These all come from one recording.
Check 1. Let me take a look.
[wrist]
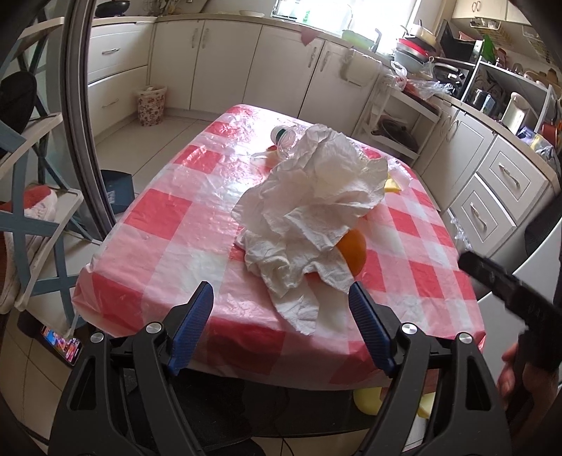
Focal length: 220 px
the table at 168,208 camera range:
19.8 cm
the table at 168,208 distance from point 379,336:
20.8 cm
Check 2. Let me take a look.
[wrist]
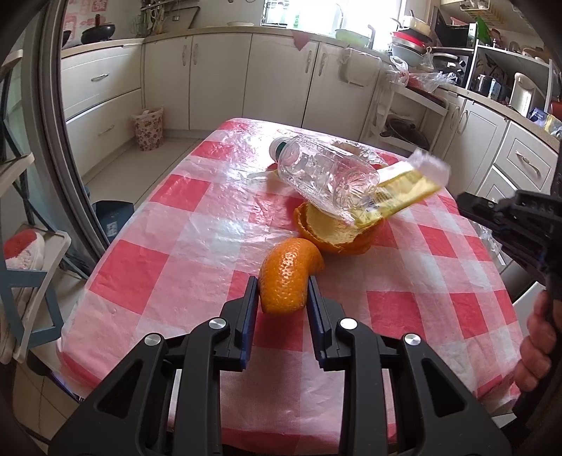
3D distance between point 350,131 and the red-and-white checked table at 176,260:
128.4 cm
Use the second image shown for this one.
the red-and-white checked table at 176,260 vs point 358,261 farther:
point 358,261
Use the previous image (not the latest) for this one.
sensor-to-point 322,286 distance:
18.8 cm
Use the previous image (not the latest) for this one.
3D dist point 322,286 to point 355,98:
128.4 cm
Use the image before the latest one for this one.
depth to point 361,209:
19.2 cm
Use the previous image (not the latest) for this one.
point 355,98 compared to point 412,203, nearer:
point 412,203
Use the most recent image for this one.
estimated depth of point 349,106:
105.6 cm
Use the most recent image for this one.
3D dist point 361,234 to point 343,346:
10.8 cm
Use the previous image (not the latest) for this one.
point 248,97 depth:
116.2 cm
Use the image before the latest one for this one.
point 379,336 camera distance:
7.2 cm
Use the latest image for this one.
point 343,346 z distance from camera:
6.9 cm
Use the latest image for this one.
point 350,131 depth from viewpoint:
116.2 cm
